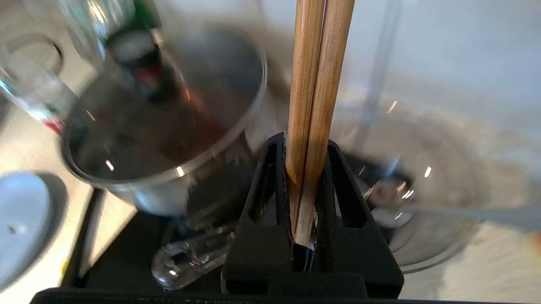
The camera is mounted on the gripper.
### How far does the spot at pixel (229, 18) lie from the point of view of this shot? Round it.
Roughly 49 centimeters.

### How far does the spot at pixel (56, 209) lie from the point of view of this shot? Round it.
Roughly 40 centimeters.

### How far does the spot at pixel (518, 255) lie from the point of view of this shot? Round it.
Roughly 25 centimeters.

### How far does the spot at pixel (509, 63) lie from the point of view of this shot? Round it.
Roughly 30 centimeters.

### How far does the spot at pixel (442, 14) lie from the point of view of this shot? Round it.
Roughly 30 centimeters.

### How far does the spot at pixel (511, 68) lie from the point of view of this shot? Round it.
Roughly 30 centimeters.

